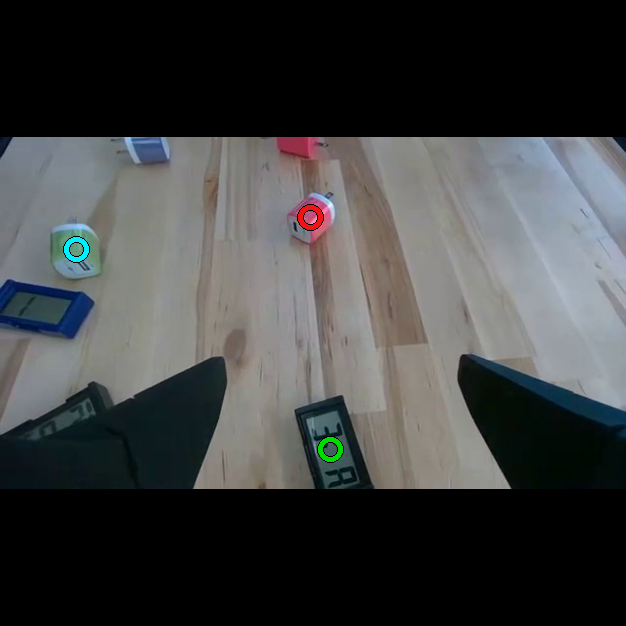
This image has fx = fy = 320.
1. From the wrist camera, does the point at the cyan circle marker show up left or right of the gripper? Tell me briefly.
Should be left.
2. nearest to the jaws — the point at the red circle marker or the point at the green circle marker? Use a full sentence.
That would be the point at the green circle marker.
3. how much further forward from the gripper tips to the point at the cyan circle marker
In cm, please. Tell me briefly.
About 15.5 cm, forward only.
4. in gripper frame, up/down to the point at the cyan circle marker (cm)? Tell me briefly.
Estimate: 1.4 cm up.
